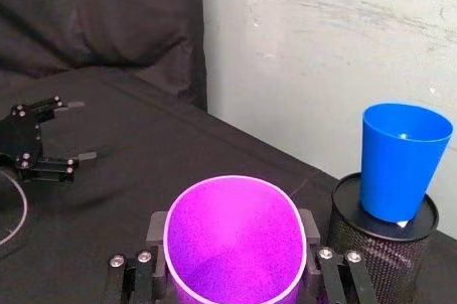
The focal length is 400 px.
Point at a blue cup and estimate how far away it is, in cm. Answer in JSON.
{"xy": [415, 153], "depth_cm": 27.6}
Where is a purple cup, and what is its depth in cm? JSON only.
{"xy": [234, 234], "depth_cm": 17.0}
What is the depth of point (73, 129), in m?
0.65
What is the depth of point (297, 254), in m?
0.15
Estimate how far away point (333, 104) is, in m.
0.81
